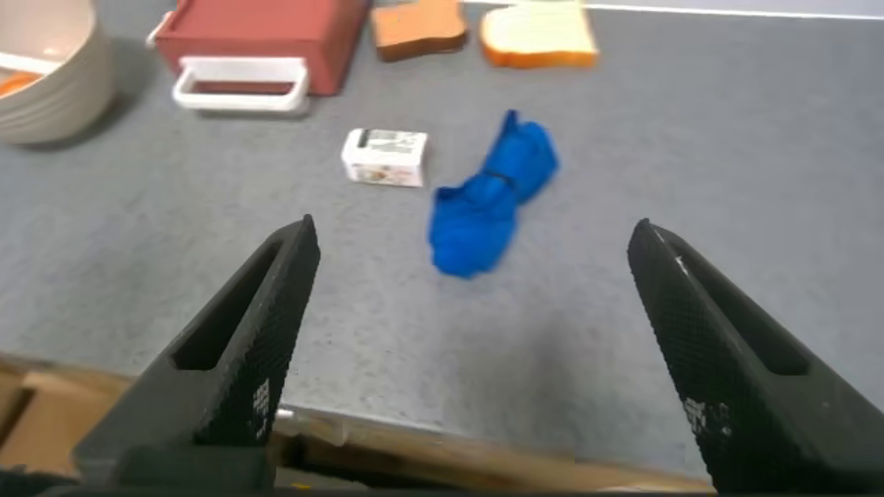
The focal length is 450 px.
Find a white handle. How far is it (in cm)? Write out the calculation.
Location: (231, 69)
Edges: (176, 84), (308, 84)
Span in pixels = 308 − 176 = 132 px
Actual span ≈ 15.5 cm
Distance = focal length × actual span / span in pixels = 450 × 15.5 / 132 = 52.8 cm
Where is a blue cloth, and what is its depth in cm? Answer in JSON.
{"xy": [474, 209], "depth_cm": 38.0}
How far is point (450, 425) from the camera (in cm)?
34.7
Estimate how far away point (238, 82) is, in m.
0.530
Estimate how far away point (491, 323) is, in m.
0.386
